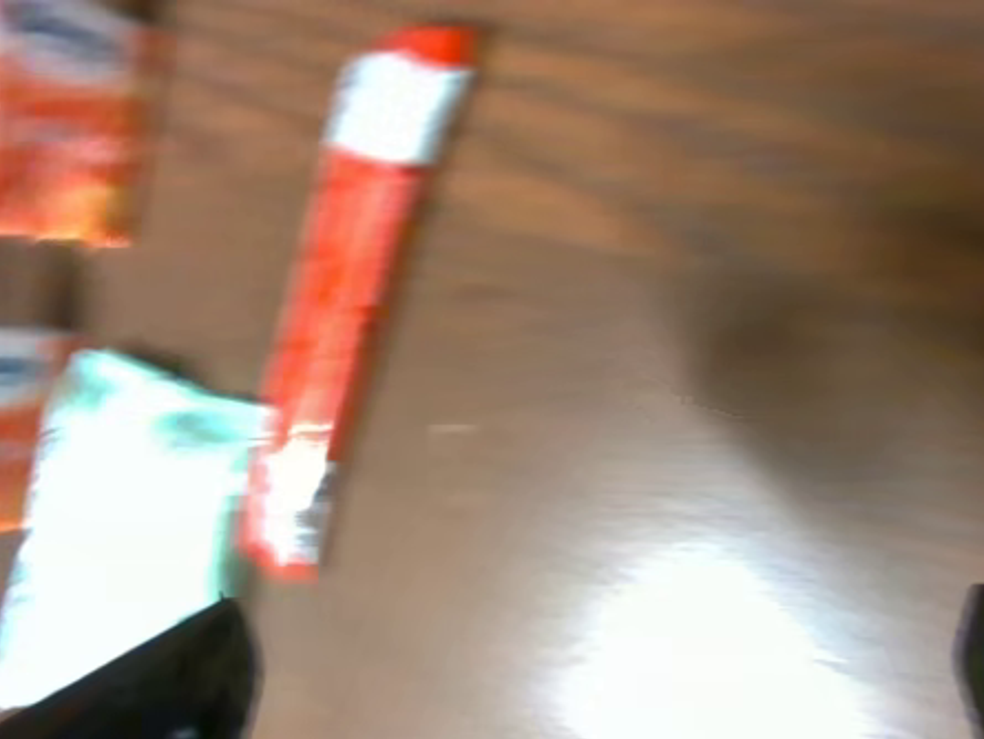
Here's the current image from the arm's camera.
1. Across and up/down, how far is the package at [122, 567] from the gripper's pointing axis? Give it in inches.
You'd move 5.7 in left and 2.6 in down.
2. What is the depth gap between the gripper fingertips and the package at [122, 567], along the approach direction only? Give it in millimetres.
About 103 mm along the axis.
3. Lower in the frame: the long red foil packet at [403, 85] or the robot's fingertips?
The robot's fingertips are lower in the frame.
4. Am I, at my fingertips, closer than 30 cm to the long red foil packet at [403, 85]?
Yep
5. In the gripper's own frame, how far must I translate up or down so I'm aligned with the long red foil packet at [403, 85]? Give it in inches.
Shift 2.7 in up.
